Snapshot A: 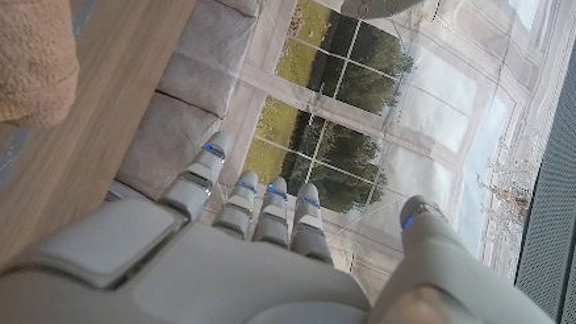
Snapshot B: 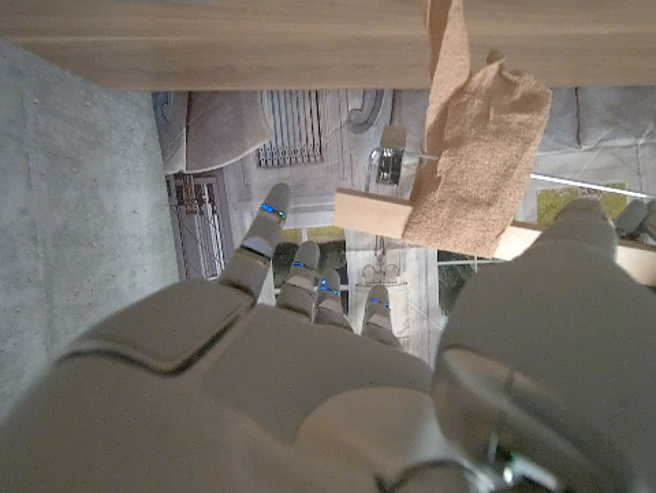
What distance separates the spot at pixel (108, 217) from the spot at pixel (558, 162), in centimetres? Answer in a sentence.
In the real scene, the spot at pixel (108, 217) and the spot at pixel (558, 162) are separated by 88.7 cm, point to point.
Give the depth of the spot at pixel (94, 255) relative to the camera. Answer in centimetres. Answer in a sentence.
Along the camera's viewing axis, the spot at pixel (94, 255) is 61.9 cm out.
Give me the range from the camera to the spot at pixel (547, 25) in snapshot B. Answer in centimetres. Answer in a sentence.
The camera sees the spot at pixel (547, 25) in snapshot B at a depth of 38.7 cm.
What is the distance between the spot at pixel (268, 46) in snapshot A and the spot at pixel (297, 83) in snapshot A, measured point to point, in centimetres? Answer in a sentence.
As the crow flies, the spot at pixel (268, 46) in snapshot A to the spot at pixel (297, 83) in snapshot A is 8.4 cm.
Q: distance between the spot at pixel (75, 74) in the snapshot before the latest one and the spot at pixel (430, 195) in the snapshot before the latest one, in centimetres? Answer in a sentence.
Measured point to point, the spot at pixel (75, 74) in the snapshot before the latest one and the spot at pixel (430, 195) in the snapshot before the latest one are 58.3 cm apart.
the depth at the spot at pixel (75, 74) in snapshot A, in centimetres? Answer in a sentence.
The spot at pixel (75, 74) in snapshot A lies at roughly 17.5 cm from the camera.
